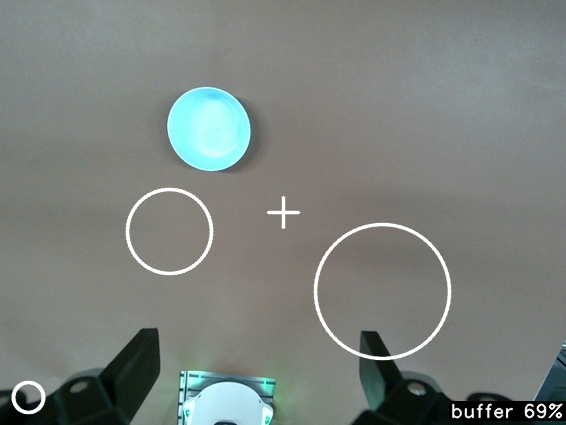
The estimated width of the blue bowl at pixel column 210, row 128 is 12.2 cm.
